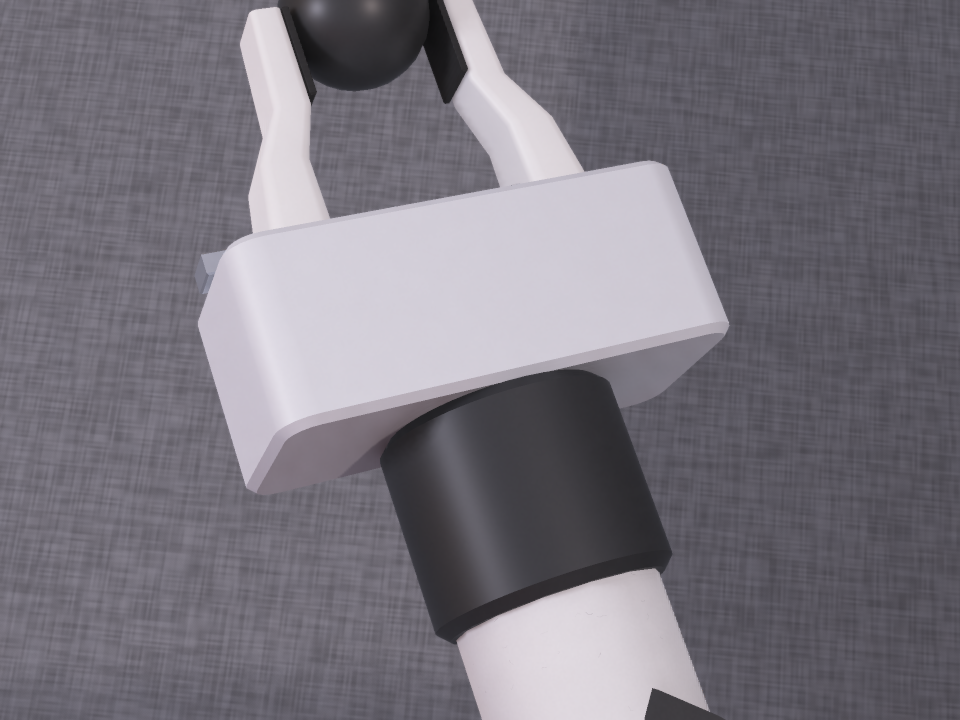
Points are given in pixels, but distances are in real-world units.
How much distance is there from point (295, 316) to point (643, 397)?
0.12 meters

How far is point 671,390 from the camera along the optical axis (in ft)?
4.49

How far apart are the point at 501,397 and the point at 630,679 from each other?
0.234ft

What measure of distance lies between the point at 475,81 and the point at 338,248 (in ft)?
0.26

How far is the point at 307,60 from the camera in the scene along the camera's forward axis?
442 millimetres

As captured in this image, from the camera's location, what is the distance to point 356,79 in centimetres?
44.4

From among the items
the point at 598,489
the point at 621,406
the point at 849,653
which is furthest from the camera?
the point at 849,653

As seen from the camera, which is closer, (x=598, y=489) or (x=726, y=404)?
(x=598, y=489)

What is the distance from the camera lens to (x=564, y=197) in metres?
0.41

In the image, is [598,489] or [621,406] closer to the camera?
[598,489]

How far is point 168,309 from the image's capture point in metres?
1.39

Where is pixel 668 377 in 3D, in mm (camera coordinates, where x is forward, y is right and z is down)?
(445, 51, 5)

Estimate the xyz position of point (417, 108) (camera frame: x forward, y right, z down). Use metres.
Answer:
(1.457, -0.055, -0.221)

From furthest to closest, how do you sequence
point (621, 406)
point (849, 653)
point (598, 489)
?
point (849, 653)
point (621, 406)
point (598, 489)

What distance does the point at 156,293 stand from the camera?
139.5cm

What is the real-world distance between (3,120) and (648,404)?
2.013ft

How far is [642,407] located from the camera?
53.72 inches

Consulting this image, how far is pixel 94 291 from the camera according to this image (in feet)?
4.58

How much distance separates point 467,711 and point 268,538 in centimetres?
21.0

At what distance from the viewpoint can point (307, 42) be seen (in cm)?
43.7

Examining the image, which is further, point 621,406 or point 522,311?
point 621,406

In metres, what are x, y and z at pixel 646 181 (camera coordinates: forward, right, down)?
(0.424, 0.043, -0.046)

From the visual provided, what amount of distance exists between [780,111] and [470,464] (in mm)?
1131
